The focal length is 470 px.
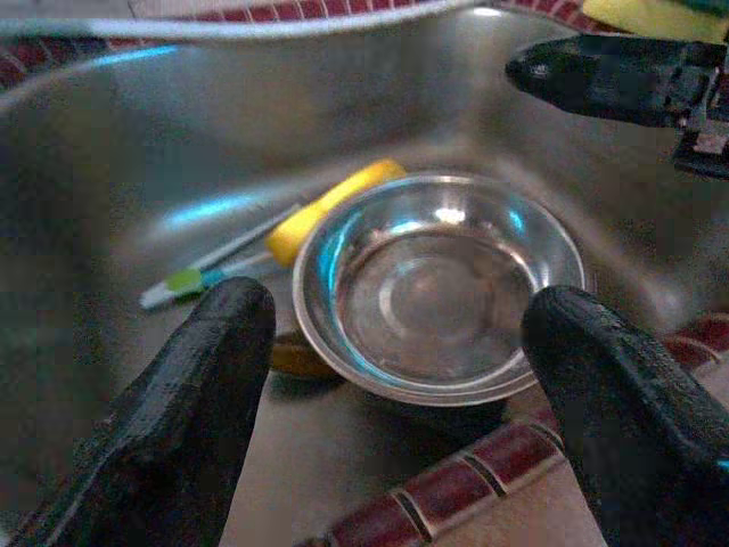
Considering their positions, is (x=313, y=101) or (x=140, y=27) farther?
(x=313, y=101)

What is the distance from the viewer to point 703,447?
57 mm

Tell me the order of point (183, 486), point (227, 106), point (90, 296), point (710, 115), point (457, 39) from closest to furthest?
point (183, 486)
point (710, 115)
point (90, 296)
point (227, 106)
point (457, 39)

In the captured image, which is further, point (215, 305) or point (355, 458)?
point (355, 458)

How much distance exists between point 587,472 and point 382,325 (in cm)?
16.7

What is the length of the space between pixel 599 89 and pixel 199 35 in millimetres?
243

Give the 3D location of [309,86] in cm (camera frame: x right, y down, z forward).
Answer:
(-4.7, -14.3, 35.5)

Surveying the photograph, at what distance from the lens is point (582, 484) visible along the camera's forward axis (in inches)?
3.16

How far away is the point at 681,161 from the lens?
0.564ft

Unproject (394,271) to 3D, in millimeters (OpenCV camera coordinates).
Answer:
(14, 0, 264)

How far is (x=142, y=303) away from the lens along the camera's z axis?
0.318m

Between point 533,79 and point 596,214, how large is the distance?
0.689 ft

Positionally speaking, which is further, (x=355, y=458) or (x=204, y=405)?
(x=355, y=458)

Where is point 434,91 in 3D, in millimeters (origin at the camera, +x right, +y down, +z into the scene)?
(58, -160, 409)

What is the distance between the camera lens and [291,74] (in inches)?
13.44

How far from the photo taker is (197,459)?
63 millimetres

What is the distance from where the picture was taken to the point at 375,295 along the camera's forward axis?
0.254 m

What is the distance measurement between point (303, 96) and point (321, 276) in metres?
0.184

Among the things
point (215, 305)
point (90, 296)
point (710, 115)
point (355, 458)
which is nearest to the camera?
point (215, 305)

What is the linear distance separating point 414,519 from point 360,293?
0.158m

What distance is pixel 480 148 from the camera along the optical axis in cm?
44.0

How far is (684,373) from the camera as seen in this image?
68 mm

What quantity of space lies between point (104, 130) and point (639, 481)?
332mm
